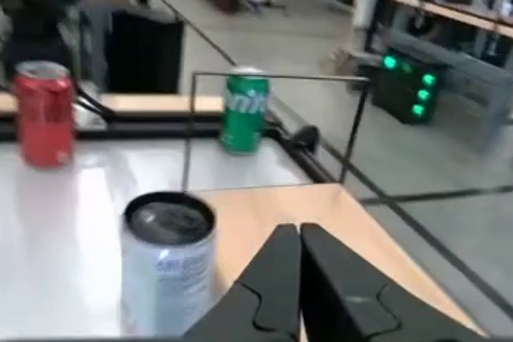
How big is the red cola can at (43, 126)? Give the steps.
True size ≈ 13.3 cm
Edges: (42, 61), (45, 167)
Size in the image = √((45 - 42)² + (167 - 61)²) = 106 px
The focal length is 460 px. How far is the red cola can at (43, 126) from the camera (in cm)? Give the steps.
Distance = focal length × true size / size in the image = 460 × 13.3 / 106 = 57.7 cm
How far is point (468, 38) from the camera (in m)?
3.387
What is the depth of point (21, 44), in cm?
57.4
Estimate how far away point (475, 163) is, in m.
2.962
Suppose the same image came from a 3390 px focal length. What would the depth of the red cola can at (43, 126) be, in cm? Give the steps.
Distance = focal length × true size / size in the image = 3390 × 13.3 / 106 = 425.3 cm
